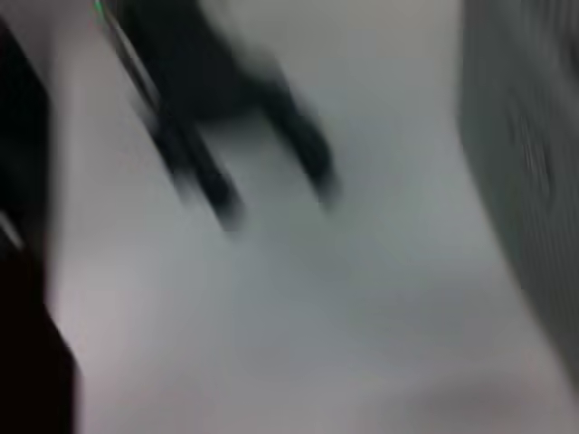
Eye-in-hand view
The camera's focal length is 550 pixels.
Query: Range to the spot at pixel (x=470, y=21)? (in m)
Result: Roughly 0.360 meters.
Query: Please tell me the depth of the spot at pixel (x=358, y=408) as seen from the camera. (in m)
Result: Roughly 0.334 meters.
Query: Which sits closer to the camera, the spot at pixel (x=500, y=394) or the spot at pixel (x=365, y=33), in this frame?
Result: The spot at pixel (x=500, y=394).
